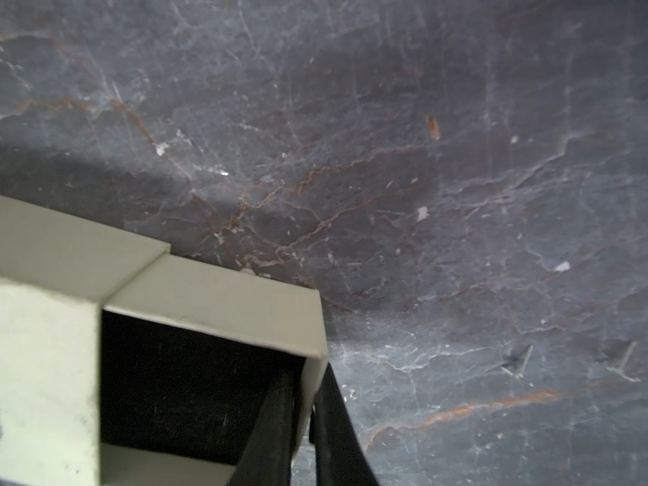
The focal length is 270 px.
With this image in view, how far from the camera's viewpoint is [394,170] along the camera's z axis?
8.9cm

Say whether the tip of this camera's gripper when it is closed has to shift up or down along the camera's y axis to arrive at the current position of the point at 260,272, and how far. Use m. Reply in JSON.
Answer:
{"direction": "up", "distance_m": 0.038}

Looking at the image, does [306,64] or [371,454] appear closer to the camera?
[306,64]

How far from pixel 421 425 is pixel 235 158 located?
0.132 metres

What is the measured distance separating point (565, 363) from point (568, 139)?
81mm

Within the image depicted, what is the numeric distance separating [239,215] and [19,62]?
0.258 feet

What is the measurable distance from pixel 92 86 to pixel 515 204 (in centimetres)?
13.8

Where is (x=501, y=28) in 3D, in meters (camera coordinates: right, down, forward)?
(0.047, -0.054, 0.076)

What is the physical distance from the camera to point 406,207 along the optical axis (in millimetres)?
93

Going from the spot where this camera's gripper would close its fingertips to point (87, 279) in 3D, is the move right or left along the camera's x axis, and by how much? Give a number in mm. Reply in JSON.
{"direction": "left", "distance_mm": 56}

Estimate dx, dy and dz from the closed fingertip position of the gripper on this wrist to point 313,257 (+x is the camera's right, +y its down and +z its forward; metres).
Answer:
(0.004, -0.043, 0.002)

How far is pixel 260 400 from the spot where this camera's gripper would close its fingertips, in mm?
24

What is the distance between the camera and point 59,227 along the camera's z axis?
3.25 inches

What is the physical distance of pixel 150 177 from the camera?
8.7cm

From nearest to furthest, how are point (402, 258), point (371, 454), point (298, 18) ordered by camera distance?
point (298, 18) → point (402, 258) → point (371, 454)

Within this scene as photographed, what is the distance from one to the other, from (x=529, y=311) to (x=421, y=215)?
0.182 ft

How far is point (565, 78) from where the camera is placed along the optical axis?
81 mm

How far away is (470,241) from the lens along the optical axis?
0.098 m

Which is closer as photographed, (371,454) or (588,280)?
(588,280)

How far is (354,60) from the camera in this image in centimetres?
7.7

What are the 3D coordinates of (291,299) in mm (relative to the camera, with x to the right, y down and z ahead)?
(-12, 18, 94)

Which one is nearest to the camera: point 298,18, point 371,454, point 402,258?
point 298,18

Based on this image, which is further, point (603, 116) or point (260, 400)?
point (260, 400)

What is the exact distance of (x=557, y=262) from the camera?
0.333 feet

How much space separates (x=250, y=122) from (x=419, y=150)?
53 mm

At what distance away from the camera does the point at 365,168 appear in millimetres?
88

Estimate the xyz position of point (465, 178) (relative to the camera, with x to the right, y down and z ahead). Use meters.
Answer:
(0.044, -0.019, 0.090)
